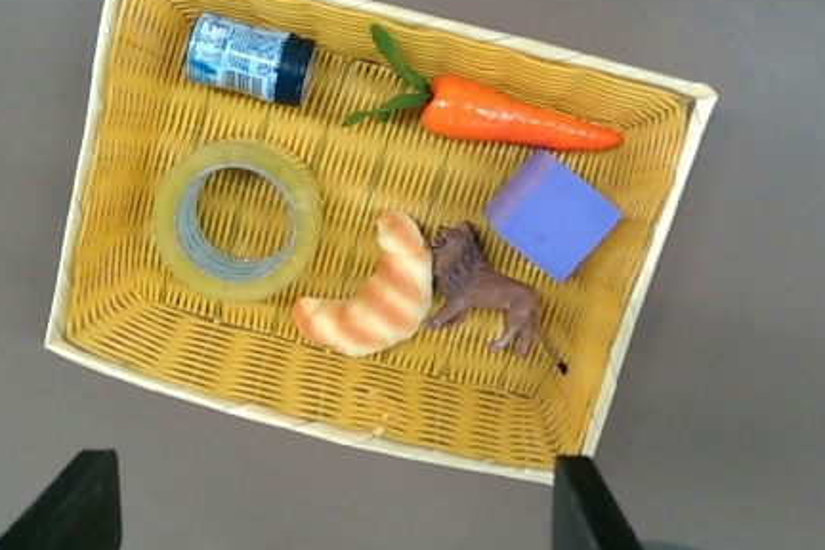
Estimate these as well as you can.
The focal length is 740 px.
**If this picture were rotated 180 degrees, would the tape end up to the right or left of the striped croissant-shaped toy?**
Right

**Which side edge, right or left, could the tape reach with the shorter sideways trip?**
Left

